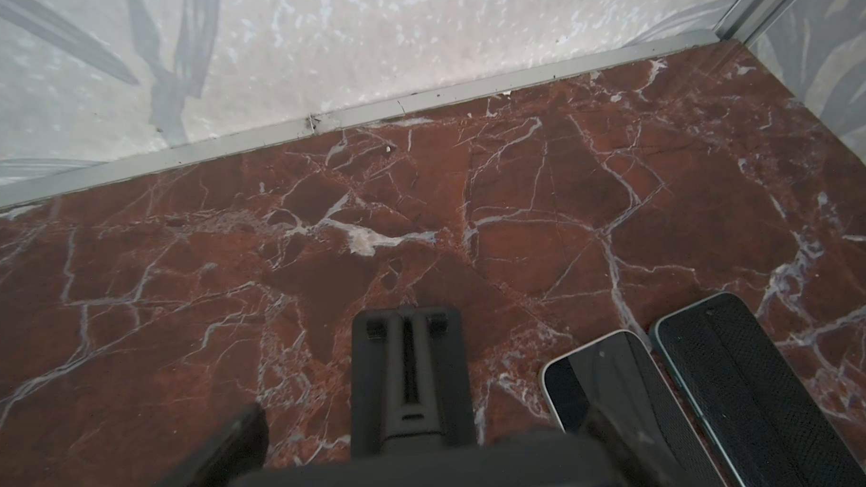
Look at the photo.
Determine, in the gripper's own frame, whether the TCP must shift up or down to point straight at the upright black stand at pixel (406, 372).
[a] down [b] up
[a]

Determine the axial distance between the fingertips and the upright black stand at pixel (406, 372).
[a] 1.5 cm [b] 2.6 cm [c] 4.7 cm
[c]

